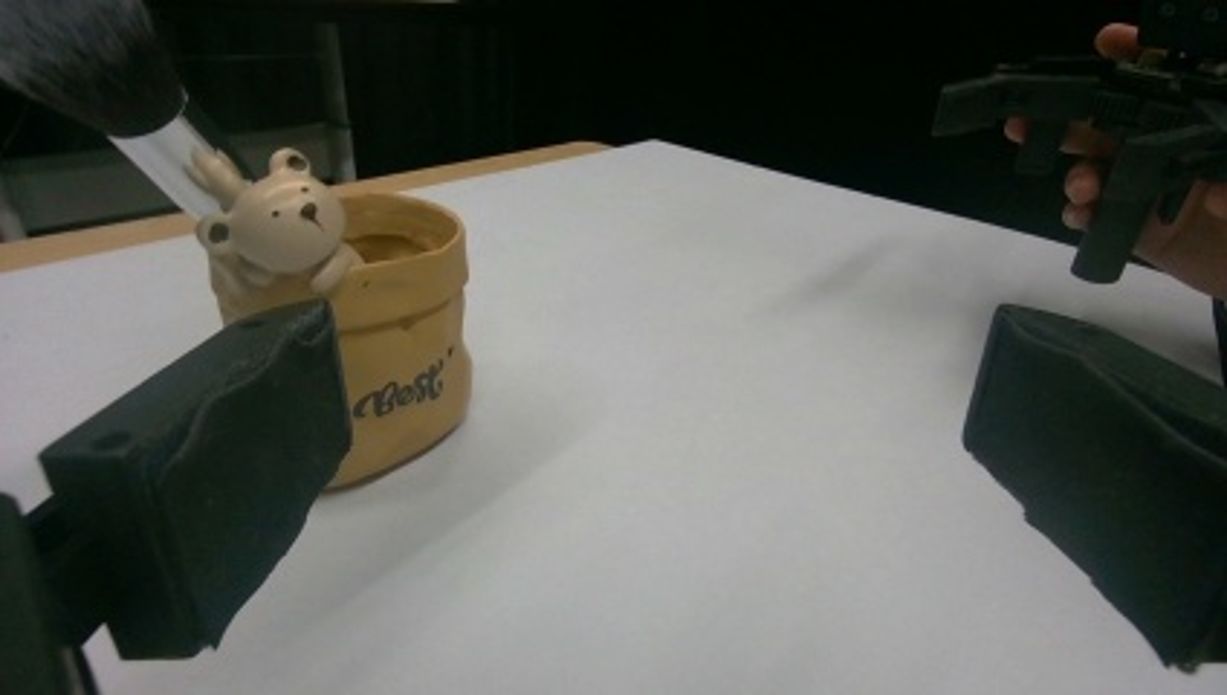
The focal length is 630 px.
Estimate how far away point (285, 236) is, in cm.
15.7
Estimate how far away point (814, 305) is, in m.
0.375
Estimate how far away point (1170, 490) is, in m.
0.062
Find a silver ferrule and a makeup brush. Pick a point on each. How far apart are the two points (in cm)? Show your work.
Silver ferrule: at (160, 152), depth ≈ 14.8 cm
Makeup brush: at (88, 65), depth ≈ 12.6 cm
Offset in the image plane ≈ 1.1 cm
Depth offset = 14.8 − 12.6 = 2.2 cm
Total distance = √(offset in the image plane² + depth offset²) = √(1.1² + 2.2²) = 2.5 cm
